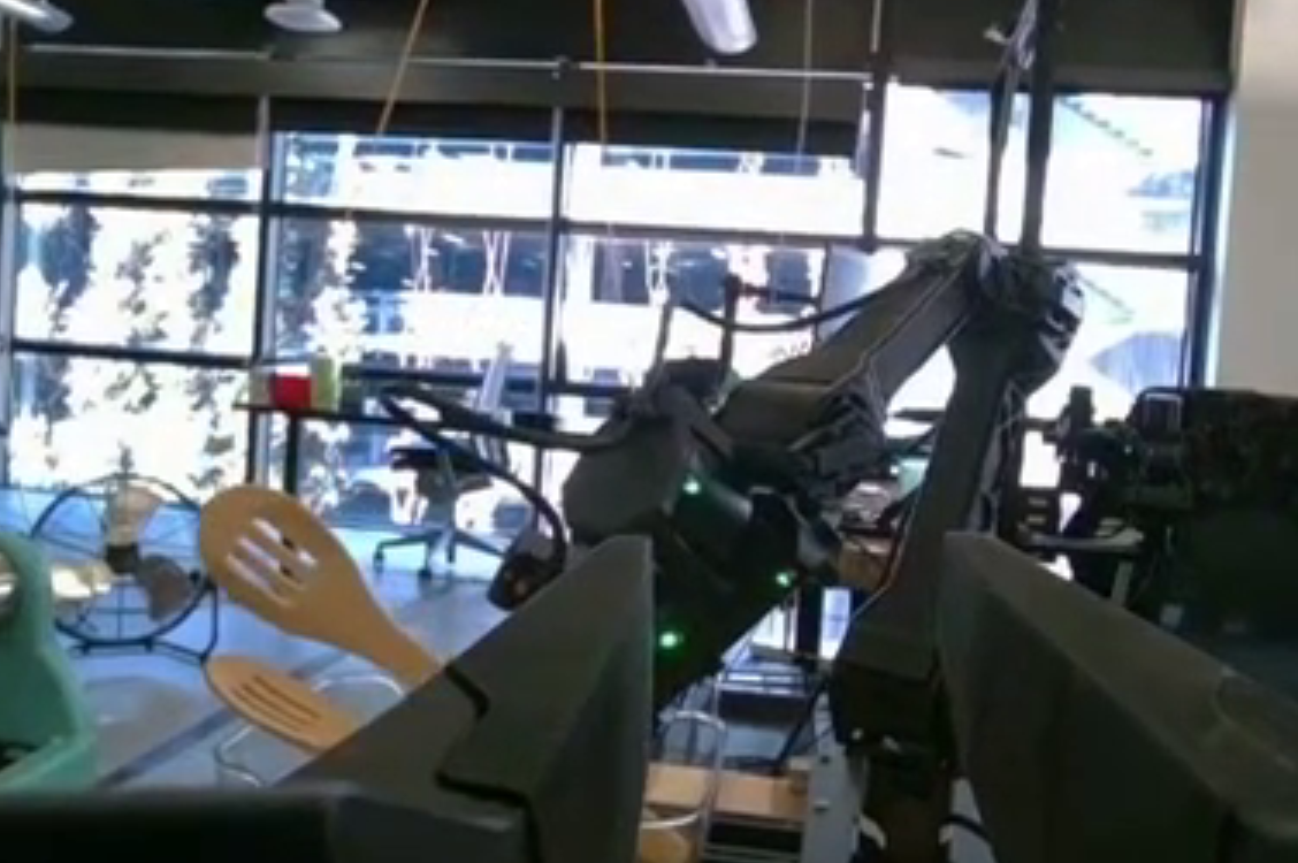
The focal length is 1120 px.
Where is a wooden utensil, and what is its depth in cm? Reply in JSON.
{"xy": [277, 564], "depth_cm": 54.4}
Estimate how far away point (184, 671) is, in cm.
345.4
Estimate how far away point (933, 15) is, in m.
4.53
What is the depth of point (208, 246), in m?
4.86
